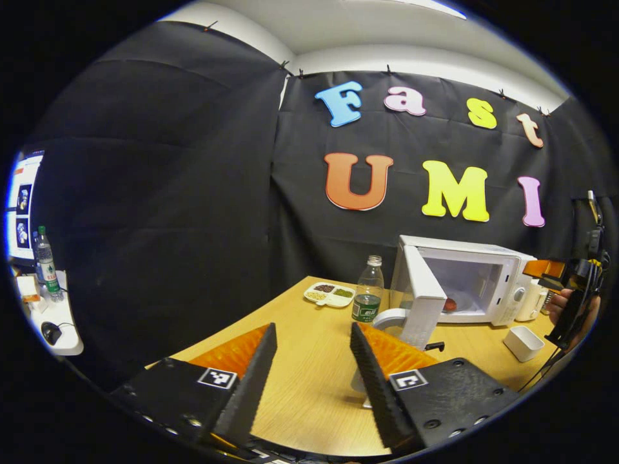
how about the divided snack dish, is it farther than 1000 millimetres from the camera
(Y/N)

N

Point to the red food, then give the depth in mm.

(449,304), 430 millimetres

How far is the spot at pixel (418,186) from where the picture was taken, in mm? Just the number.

784

